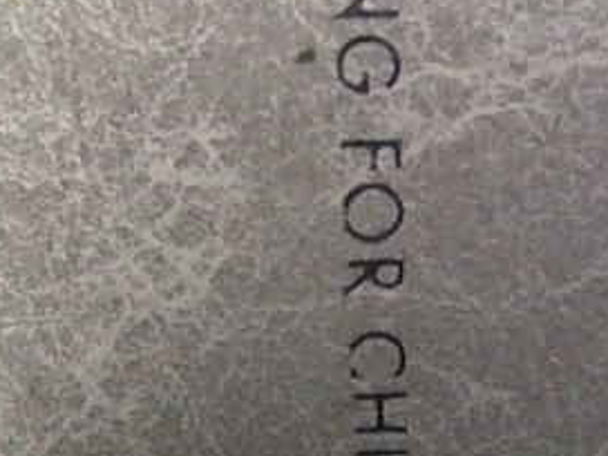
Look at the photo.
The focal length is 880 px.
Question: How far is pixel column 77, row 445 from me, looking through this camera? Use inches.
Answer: 2.6 in, roughly.

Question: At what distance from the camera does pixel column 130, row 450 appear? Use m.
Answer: About 0.066 m from the camera.

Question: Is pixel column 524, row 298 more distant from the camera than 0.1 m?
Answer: no

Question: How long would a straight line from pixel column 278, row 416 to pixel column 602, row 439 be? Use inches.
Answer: About 1.0 in, straight-line.

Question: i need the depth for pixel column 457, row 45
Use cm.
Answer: 6.1 cm or so.

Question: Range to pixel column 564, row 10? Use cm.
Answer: That's 6.1 cm.

